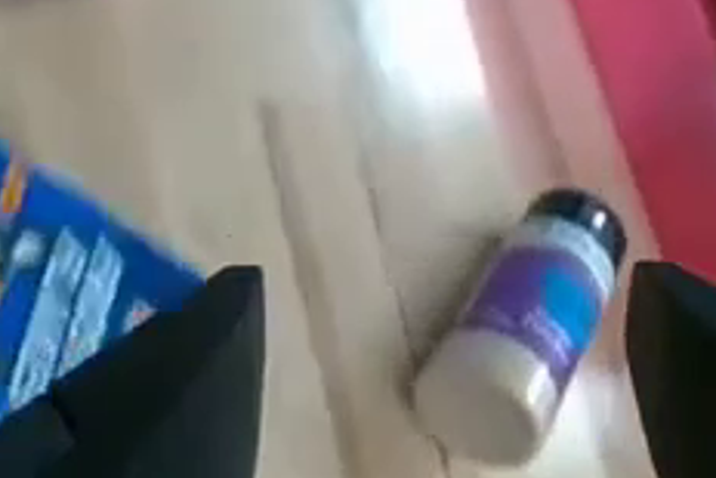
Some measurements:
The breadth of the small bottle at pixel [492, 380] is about 4.3 cm.
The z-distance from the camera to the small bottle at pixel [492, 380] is 32.8 cm.
